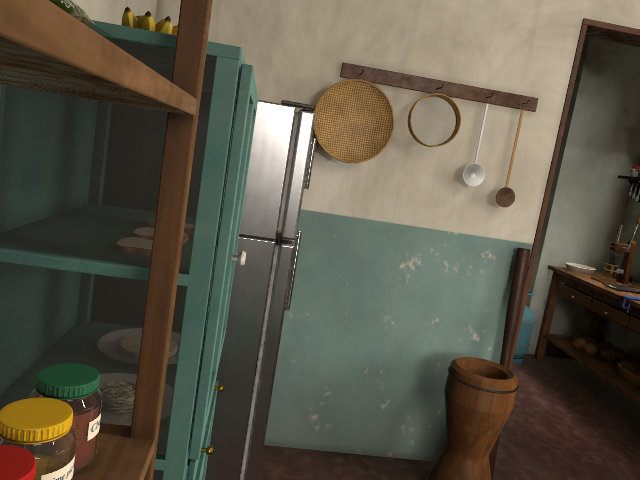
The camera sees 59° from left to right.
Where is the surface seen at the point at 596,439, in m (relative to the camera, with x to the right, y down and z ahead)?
(1.612, 1.163, 3.280)

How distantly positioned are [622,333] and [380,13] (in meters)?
3.437

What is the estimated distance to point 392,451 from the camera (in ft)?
8.855

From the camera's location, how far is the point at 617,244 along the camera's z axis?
4067 millimetres

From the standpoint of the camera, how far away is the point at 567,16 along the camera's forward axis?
243.4cm

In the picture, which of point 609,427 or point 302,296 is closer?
point 302,296

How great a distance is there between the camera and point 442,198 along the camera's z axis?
251.5cm

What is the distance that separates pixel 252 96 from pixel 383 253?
1530mm

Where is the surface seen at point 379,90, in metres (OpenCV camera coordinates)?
(0.246, -0.618, 2.327)

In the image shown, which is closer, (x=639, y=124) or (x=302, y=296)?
(x=302, y=296)

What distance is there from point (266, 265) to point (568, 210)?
3.550 m

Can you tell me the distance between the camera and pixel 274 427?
2.620 m

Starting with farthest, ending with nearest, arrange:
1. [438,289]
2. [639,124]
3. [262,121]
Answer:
[639,124] > [438,289] > [262,121]

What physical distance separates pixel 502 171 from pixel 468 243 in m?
0.355

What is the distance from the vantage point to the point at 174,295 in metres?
0.885

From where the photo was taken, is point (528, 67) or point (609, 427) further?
point (609, 427)

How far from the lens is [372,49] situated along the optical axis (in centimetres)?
237.8

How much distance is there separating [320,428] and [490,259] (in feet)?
3.664

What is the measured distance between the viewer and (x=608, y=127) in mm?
4482

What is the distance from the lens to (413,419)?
8.798ft

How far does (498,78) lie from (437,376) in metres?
1.382

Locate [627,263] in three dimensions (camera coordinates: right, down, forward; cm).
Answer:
(223.9, 17.1, 409.7)

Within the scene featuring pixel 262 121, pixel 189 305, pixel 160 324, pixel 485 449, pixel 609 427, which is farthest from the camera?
pixel 609 427
